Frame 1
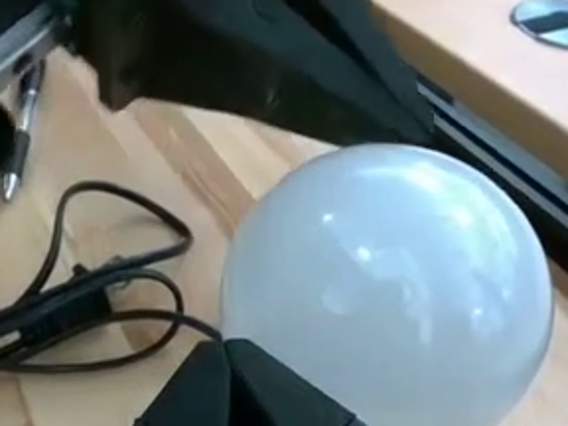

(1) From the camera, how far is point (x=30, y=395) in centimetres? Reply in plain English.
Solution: The camera is separated from point (x=30, y=395) by 23.3 centimetres.
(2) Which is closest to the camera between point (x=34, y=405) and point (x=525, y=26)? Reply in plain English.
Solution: Between point (x=525, y=26) and point (x=34, y=405), the nearer to the camera turns out to be point (x=34, y=405).
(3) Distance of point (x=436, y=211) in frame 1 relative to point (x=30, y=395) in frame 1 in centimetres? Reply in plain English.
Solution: The distance from point (x=30, y=395) in frame 1 to point (x=436, y=211) in frame 1 is 17.6 centimetres.
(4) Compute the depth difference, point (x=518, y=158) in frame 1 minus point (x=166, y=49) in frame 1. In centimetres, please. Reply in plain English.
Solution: Along the optical axis, point (x=518, y=158) in frame 1 lies beyond point (x=166, y=49) in frame 1 by 20.2 centimetres.
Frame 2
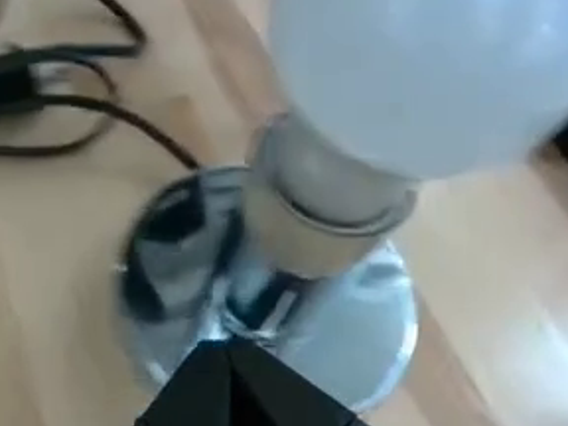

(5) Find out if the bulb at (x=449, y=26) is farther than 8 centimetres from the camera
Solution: yes
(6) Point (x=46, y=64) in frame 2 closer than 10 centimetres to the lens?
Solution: no
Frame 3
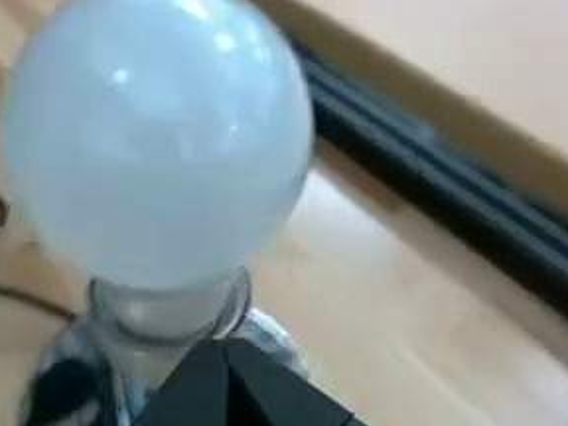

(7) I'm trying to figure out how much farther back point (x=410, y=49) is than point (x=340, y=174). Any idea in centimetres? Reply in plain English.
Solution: Relative to the camera, point (x=410, y=49) is deeper than point (x=340, y=174) by 7.5 centimetres.
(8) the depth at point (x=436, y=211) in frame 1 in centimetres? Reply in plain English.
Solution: The distance between the lens and point (x=436, y=211) in frame 1 is 13.3 centimetres.
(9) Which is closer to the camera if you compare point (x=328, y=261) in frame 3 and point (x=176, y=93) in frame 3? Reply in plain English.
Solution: Of the two, point (x=328, y=261) in frame 3 and point (x=176, y=93) in frame 3, the one nearest the camera is point (x=176, y=93) in frame 3.
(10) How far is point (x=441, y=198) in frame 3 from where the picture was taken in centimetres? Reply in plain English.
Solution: Measured from the camera, point (x=441, y=198) in frame 3 is 29.4 centimetres away.
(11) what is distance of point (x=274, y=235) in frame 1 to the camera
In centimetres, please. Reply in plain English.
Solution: Point (x=274, y=235) in frame 1 appears at a camera distance of 13.5 centimetres.
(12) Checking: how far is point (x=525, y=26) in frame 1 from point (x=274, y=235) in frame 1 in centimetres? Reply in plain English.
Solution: The 3D distance between point (x=525, y=26) in frame 1 and point (x=274, y=235) in frame 1 comes to 40.4 centimetres.
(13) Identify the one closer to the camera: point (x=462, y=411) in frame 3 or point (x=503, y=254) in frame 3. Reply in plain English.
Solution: In the comparison between point (x=462, y=411) in frame 3 and point (x=503, y=254) in frame 3, the closer to the camera is point (x=462, y=411) in frame 3.
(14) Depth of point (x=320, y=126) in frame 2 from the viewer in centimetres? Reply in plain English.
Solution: The camera is separated from point (x=320, y=126) in frame 2 by 13.3 centimetres.
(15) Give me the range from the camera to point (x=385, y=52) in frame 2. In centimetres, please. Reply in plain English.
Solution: Point (x=385, y=52) in frame 2 lies at roughly 11.7 centimetres from the camera.
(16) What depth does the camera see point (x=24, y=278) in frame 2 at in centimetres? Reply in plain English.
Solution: From where the picture was taken, point (x=24, y=278) in frame 2 is about 20.3 centimetres away.
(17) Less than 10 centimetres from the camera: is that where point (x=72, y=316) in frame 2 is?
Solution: no
